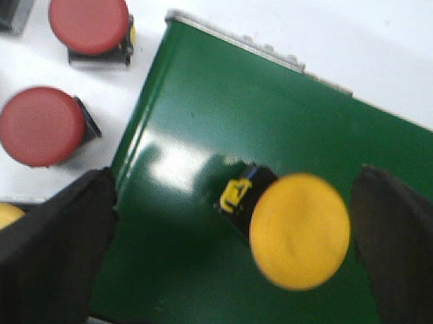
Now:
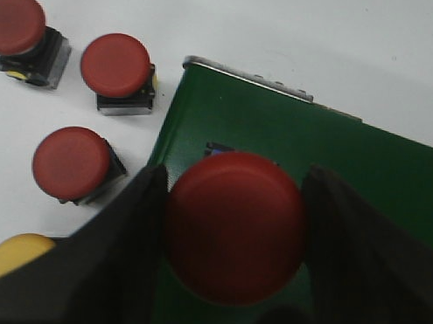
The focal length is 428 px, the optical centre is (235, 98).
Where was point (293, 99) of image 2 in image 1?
[283, 67]
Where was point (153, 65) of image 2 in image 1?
[132, 18]
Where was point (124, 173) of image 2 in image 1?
[99, 135]
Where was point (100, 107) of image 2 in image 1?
[71, 61]
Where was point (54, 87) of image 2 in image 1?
[19, 33]
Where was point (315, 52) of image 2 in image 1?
[306, 10]
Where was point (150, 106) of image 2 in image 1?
[127, 63]
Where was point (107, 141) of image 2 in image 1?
[79, 99]
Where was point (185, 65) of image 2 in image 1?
[167, 19]
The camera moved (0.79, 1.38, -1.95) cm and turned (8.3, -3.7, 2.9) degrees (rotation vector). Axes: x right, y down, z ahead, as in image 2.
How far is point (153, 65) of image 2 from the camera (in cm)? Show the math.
In image 1: (132, 18)
Lens distortion: small
Without the rotation = (132, 18) rotated by (-8.3, 3.7, -2.9) degrees = (160, 86)
Parallax in y = 86 - 65 = 21 px
Pixels from centre = 86 - 98 = -12 px
Depth = (focal length * move down - pixels from centre * move ahead) / parallax = (428 * 1.38 - (-12) * (-1.95)) / 21 = (590.64 - 23.4) / 21 = 567.24 / 21 = 27.0 cm
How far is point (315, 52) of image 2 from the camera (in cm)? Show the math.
In image 1: (306, 10)
Lens distortion: small
Without the rotation = (306, 10) rotated by (-8.3, 3.7, -2.9) degrees = (330, 68)
Parallax in y = 68 - 52 = 16 px
Pixels from centre = 68 - 98 = -30 px
Depth = (focal length * move down - pixels from centre * move ahead) / parallax = (428 * 1.38 - (-30) * (-1.95)) / 16 = (590.64 - 58.5) / 16 = 532.14 / 16 = 33.3 cm
